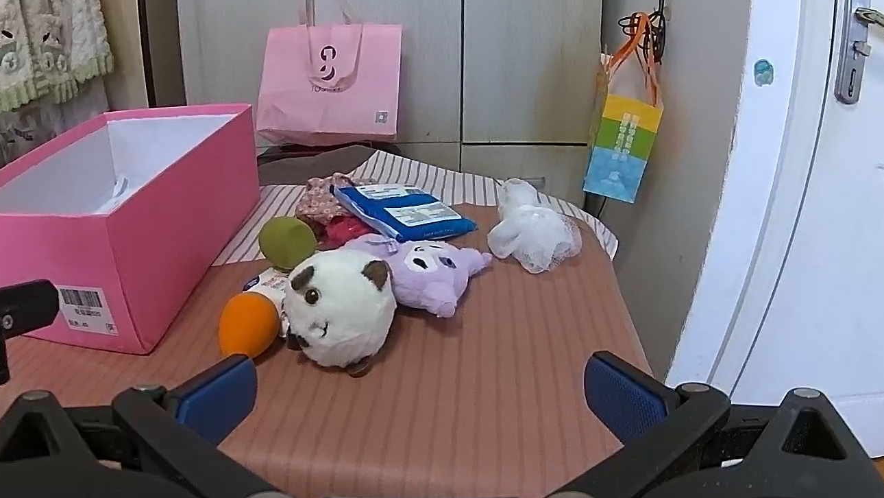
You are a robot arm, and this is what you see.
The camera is 22.1 centimeters above the work surface.
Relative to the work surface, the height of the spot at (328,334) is 3.9 centimeters.
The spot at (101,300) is 4.8 centimeters above the work surface.
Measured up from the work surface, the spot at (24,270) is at 6.6 centimeters.
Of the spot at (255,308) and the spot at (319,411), the spot at (319,411) is lower.
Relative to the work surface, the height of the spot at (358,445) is 0.0 centimeters.
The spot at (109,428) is 15.5 centimeters above the work surface.
